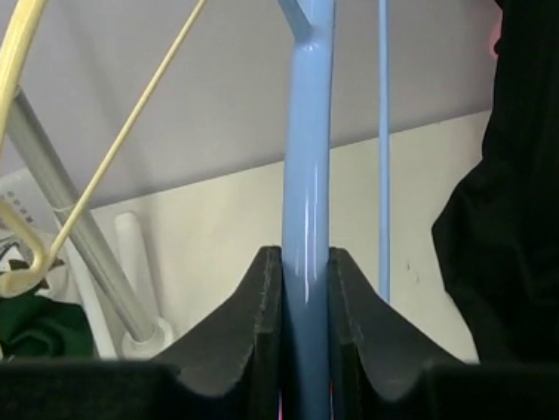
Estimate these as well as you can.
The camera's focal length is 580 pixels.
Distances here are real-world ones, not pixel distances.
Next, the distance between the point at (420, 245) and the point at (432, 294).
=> About 6.4 cm apart.
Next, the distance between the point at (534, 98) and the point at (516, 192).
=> About 11.1 cm apart.
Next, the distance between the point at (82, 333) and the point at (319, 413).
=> About 53.1 cm apart.
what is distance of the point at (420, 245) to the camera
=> Roughly 66.0 cm.
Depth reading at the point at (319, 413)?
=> It's about 11.6 cm away.
